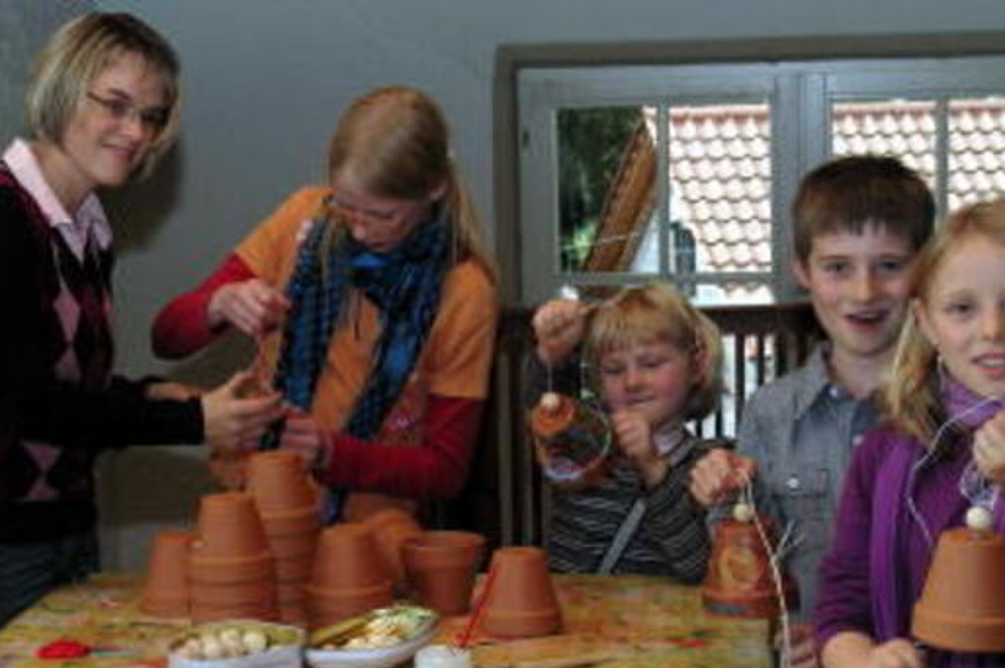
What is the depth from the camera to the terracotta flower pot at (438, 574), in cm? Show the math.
Edge pixels: (443, 530), (443, 617)
Physical span across the line of sight ≈ 10.8 cm
Apparent span = 617 - 530 = 87 px
Focal length ≈ 1720 px
Distance = focal length × physical span / apparent span = 1720 × 10.8 / 87 = 213.5 cm
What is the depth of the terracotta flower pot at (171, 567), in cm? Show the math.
Edge pixels: (171, 528), (164, 616)
Physical span across the line of sight ≈ 11.2 cm
Apparent span = √((171 - 164)² + (616 - 528)²) = 88 px
Distance = focal length × physical span / apparent span = 1720 × 11.2 / 88 = 218.9 cm
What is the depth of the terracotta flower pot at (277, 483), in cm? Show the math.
Edge pixels: (244, 487), (316, 487)
Physical span across the line of sight ≈ 8.8 cm
Apparent span = 316 - 244 = 72 px
Distance = focal length × physical span / apparent span = 1720 × 8.8 / 72 = 210.2 cm
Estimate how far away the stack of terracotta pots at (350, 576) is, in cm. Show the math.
Edge pixels: (347, 523), (347, 619)
Physical span across the line of sight ≈ 11.6 cm
Apparent span = 619 - 523 = 96 px
Distance = focal length × physical span / apparent span = 1720 × 11.6 / 96 = 207.8 cm
